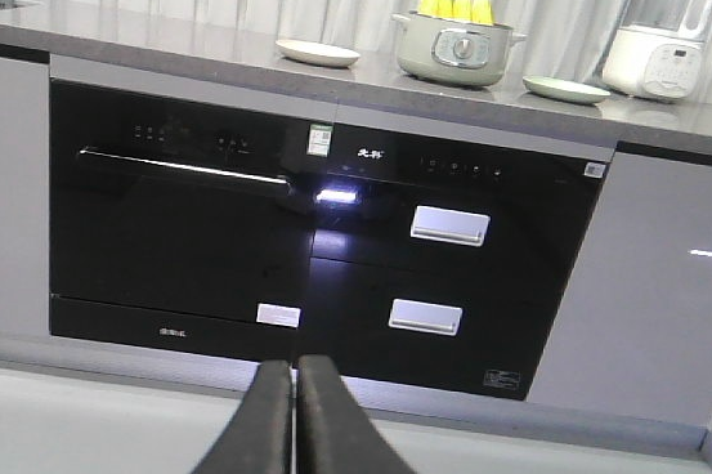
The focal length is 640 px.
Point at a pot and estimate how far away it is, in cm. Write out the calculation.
Position in the image: (459, 52)
Opposite edges: (399, 43), (506, 58)
Size in pixels = sqrt((506 - 399)^2 + (58 - 43)^2) = 108 px
Actual size: about 22.9 cm
Depth = focal length * actual size / size in pixels = 640 * 22.9 / 108 = 135.7 cm
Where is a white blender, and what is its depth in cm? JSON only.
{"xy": [657, 49], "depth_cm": 161.4}
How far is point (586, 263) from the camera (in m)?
1.416
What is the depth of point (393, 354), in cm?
152.7
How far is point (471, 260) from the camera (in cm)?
142.2
